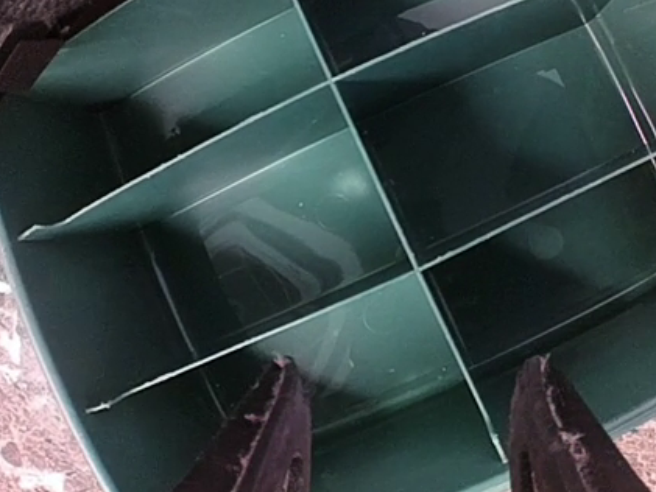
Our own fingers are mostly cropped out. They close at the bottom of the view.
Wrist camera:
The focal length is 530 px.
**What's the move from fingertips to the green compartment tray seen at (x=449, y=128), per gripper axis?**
16 mm right, 21 mm up, 143 mm forward.

